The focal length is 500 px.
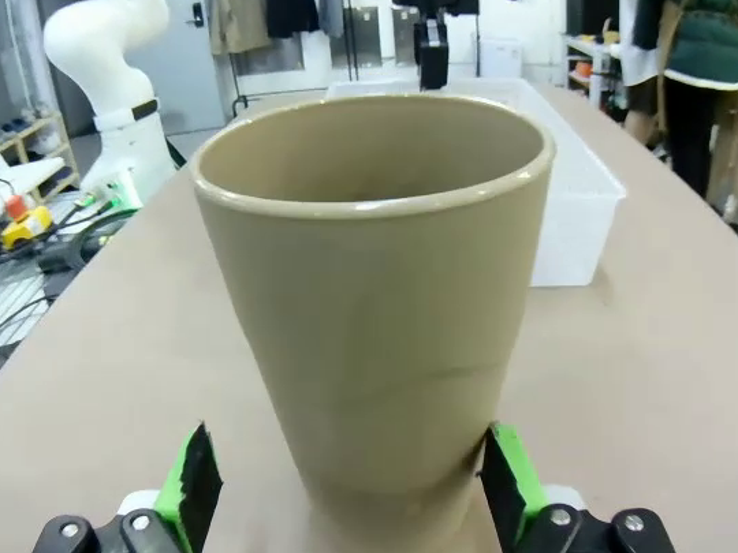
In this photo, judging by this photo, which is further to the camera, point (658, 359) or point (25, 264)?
point (25, 264)

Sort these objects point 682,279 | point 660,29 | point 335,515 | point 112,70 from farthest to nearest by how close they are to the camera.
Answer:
point 660,29, point 112,70, point 682,279, point 335,515

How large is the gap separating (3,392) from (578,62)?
3.293m

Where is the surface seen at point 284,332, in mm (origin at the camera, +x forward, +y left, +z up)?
(96, 16, -11)

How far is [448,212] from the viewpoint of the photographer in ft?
0.251

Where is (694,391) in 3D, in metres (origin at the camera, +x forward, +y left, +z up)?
(0.232, -0.184, -0.062)

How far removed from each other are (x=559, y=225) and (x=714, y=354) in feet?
0.424

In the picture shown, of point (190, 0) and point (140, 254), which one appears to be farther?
point (190, 0)

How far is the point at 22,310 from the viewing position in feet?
1.950

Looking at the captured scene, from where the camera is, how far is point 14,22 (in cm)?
255.5

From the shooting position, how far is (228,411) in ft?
0.819

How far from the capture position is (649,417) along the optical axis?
22.3cm

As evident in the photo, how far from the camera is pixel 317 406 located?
4.28 inches

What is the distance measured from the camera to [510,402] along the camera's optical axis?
0.243 metres

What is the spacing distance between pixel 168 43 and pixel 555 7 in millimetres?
3033

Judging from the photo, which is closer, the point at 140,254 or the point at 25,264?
the point at 140,254

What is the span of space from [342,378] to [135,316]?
0.278 meters

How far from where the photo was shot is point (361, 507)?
0.459 ft

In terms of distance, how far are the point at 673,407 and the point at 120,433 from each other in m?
0.298

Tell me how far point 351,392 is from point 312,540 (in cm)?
12.2

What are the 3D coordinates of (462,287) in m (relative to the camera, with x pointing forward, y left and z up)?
(0.087, -0.017, -0.002)

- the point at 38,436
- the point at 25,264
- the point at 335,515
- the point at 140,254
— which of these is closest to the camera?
the point at 335,515

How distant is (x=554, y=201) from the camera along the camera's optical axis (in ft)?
0.905
